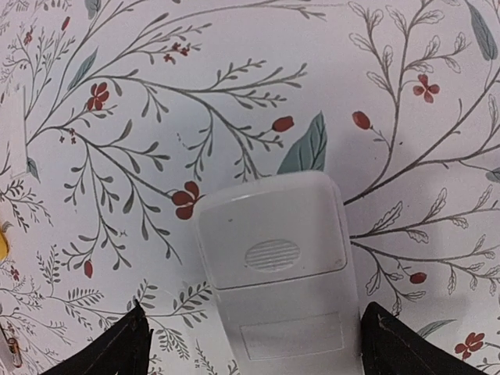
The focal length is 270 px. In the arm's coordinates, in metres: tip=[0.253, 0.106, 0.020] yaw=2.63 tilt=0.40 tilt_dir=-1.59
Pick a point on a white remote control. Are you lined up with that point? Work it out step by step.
White remote control: at (273, 266)
Spot straight below the gripper: (254, 322)
Gap right in the picture ≈ 0.008 m
Gap up in the picture ≈ 0.027 m
Picture right, in the arm's axes = (cos(yaw), sin(yaw)) = (cos(2.63), sin(2.63)) = (-0.872, 0.490)
Picture up, in the arm's axes = (-sin(yaw), cos(yaw)) = (-0.490, -0.872)
Move = gap right * picture right + gap up * picture up = 0.008 * (-0.872, 0.490) + 0.027 * (-0.490, -0.872) = (-0.020, -0.020) m
Target = tip + move = (0.253, 0.106) + (-0.020, -0.020) = (0.233, 0.086) m
Length of the move = sqrt((-0.020)^2 + (-0.020)^2) = 0.028 m
Lined up (within 0.02 m)? 0.028 >= 0.02, so no
